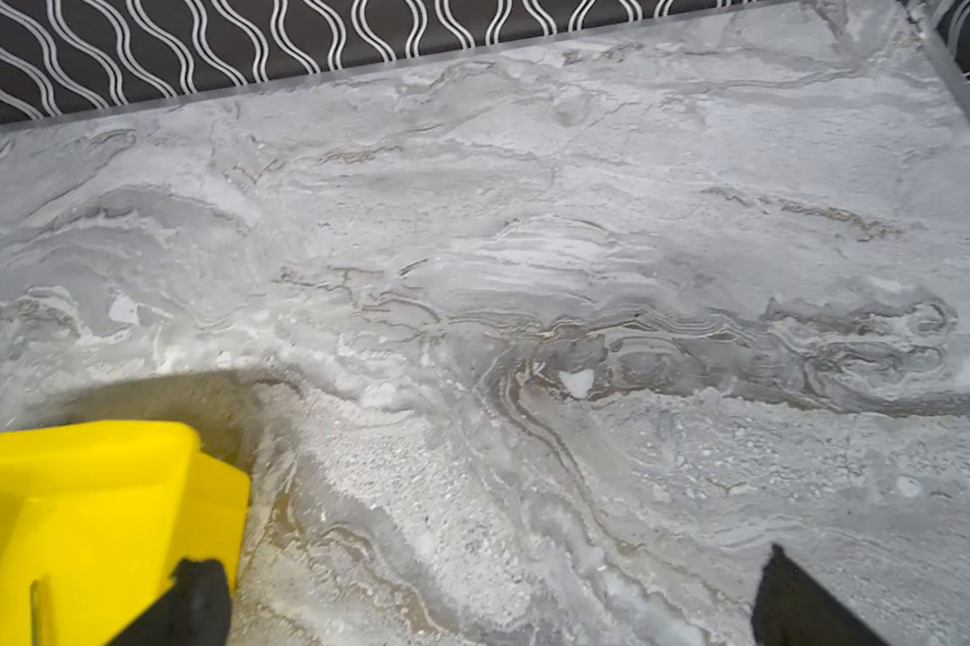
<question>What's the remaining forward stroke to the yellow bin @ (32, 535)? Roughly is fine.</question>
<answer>Roughly 17 cm</answer>
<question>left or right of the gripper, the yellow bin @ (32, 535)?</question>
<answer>Left</answer>
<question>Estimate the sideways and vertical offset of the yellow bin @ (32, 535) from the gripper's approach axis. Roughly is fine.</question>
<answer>Left: 30 cm, down: 19 cm</answer>
